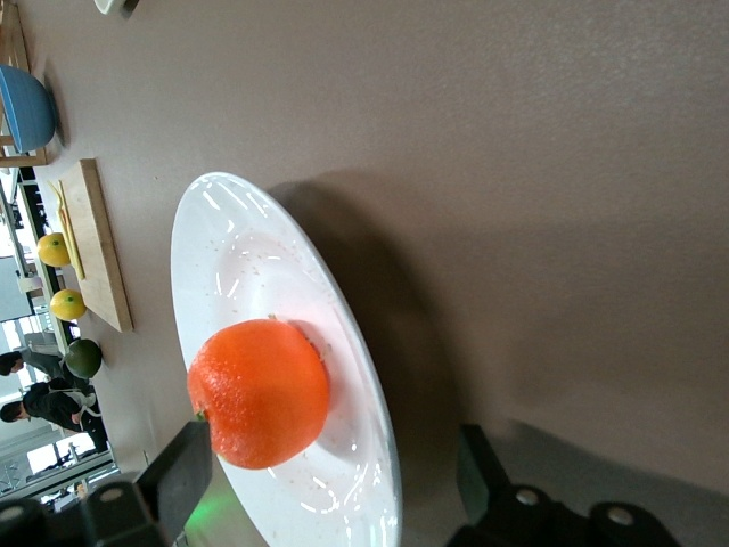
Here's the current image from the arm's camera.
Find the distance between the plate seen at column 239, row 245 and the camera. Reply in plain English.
Looking through the camera, the plate seen at column 239, row 245 is about 250 mm away.
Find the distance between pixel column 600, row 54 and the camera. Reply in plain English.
Looking through the camera, pixel column 600, row 54 is about 108 mm away.
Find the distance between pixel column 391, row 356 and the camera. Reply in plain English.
Looking through the camera, pixel column 391, row 356 is about 194 mm away.
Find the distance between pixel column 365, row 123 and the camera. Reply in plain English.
Looking through the camera, pixel column 365, row 123 is about 176 mm away.
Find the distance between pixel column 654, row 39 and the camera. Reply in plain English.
Looking through the camera, pixel column 654, row 39 is about 100 mm away.
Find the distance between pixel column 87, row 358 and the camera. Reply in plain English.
Looking through the camera, pixel column 87, row 358 is about 935 mm away.
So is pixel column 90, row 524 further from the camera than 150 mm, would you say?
no
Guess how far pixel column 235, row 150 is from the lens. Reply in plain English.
Pixel column 235, row 150 lies at roughly 266 mm from the camera.
